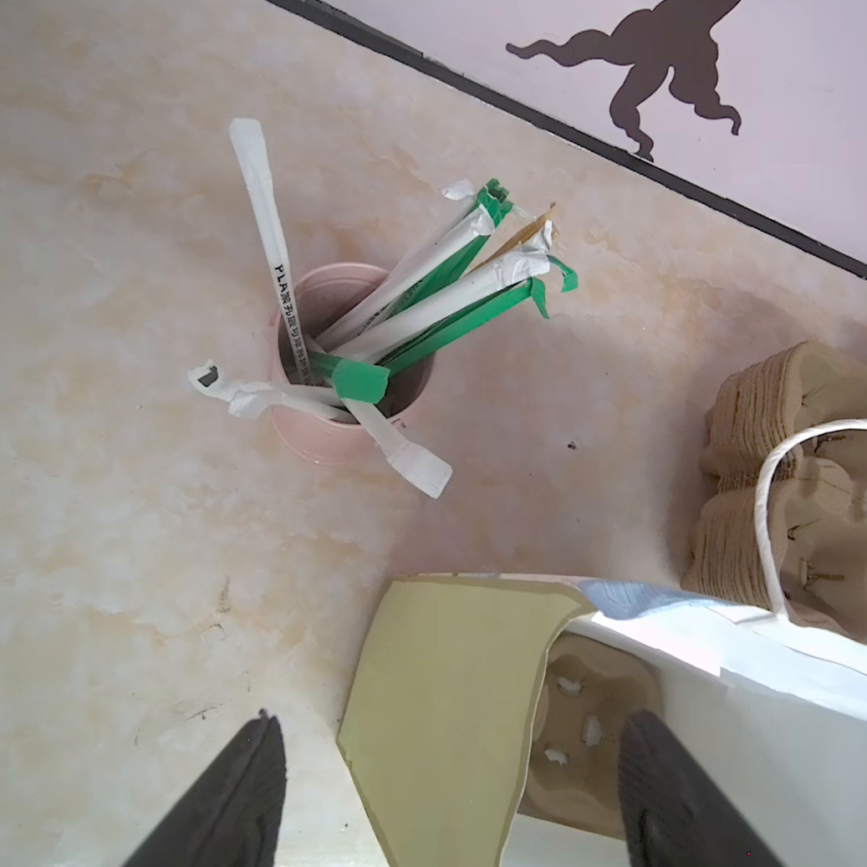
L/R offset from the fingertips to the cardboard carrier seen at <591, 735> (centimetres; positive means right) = +10.9
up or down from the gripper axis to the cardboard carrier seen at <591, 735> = down
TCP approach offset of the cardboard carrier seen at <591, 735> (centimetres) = 20.9
